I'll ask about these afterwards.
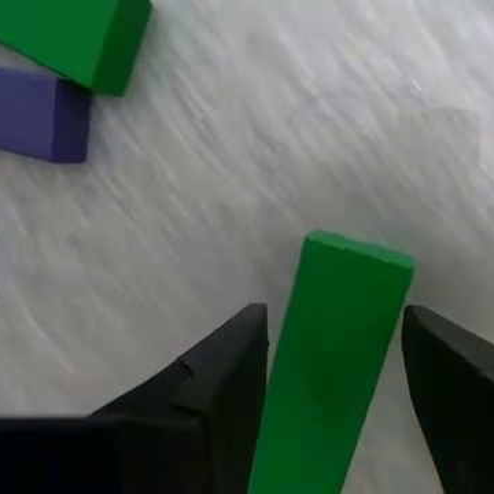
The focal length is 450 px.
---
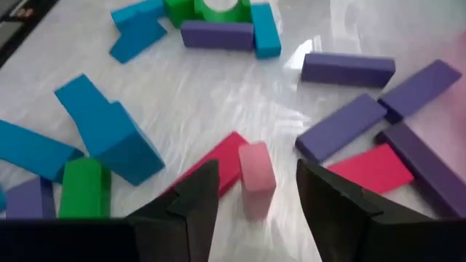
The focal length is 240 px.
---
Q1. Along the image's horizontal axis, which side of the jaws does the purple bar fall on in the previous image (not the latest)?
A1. Left

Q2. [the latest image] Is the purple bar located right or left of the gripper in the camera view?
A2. Right

